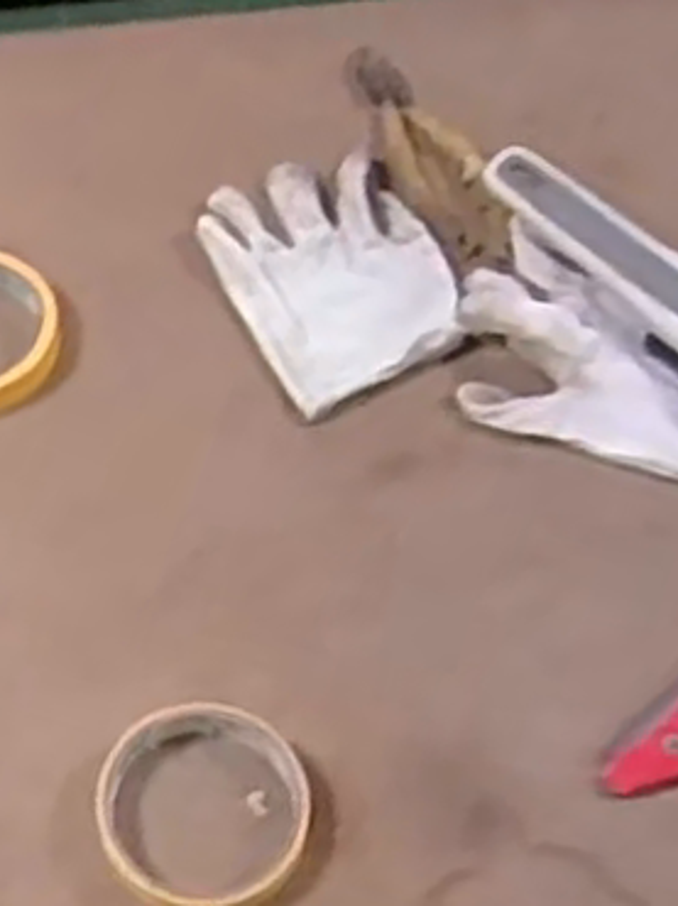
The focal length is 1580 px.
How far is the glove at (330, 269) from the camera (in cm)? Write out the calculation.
Opposite edges: (279, 164), (387, 380)
True span ≈ 12.0 cm
Span in the image = √((387 − 279)² + (380 − 164)²) = 241 px
Distance from the camera = focal length × true span ÷ span in the image = 1580 × 12.0 ÷ 241 = 78.7 cm
